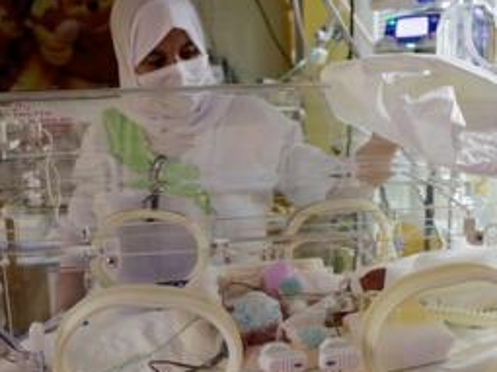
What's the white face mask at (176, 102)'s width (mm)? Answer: 152 mm
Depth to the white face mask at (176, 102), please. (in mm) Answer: 1521 mm
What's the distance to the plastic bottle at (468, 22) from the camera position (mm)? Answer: 1594 mm
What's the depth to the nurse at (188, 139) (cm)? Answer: 157.7 cm
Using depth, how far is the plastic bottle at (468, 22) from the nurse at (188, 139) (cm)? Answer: 60.9 cm
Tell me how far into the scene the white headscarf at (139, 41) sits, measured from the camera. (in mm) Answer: 1655 mm
